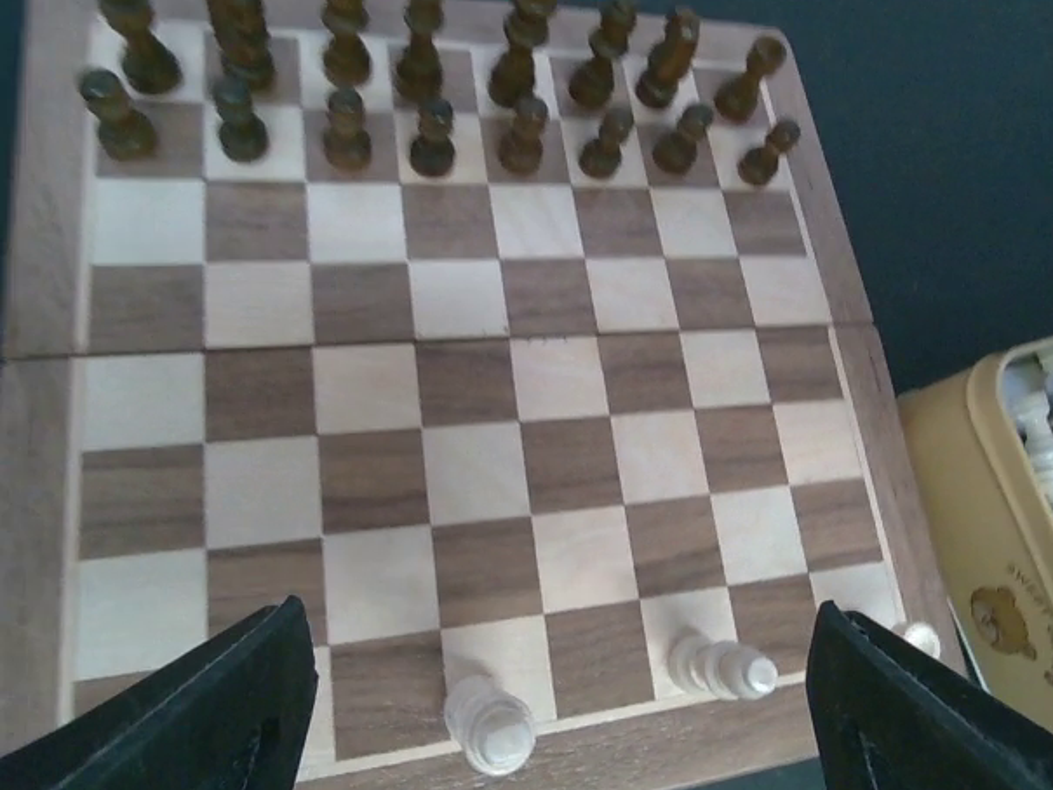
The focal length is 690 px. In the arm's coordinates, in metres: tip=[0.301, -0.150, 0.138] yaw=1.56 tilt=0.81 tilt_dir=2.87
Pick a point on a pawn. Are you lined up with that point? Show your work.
Pawn: pixel (126, 131)
Going straight down, the gripper lands at: (463, 645)
Error right in the image ≈ -0.112 m
Error up in the image ≈ 0.145 m
Image right, in the arm's axes = (cos(yaw), sin(yaw)) = (cos(1.56), sin(1.56)) = (0.011, 1.000)
Image up, in the arm's axes = (-sin(yaw), cos(yaw)) = (-1.000, 0.011)
Move = error right · image right + error up · image up = -0.112 · (0.011, 1.000) + 0.145 · (-1.000, 0.011) = (-0.146, -0.110) m
Target = tip + move = (0.301, -0.150) + (-0.146, -0.110) = (0.155, -0.260) m
Length of the move = √((-0.146)² + (-0.110)²) = 0.183 m
Lined up (within 0.02 m)? 0.183 ≥ 0.02, so no
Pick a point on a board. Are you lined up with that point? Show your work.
Board: pixel (528, 423)
Going straight down, the gripper lands at: (463, 645)
Error right in the image ≈ 0.017 m
Error up in the image ≈ 0.067 m
Image right, in the arm's axes = (cos(yaw), sin(yaw)) = (cos(1.56), sin(1.56)) = (0.011, 1.000)
Image up, in the arm's axes = (-sin(yaw), cos(yaw)) = (-1.000, 0.011)
Move = error right · image right + error up · image up = 0.017 · (0.011, 1.000) + 0.067 · (-1.000, 0.011) = (-0.067, 0.018) m
Target = tip + move = (0.301, -0.150) + (-0.067, 0.018) = (0.234, -0.132) m
Length of the move = √((-0.067)² + 0.018²) = 0.069 m
Lined up (within 0.02 m)? 0.069 ≥ 0.02, so no
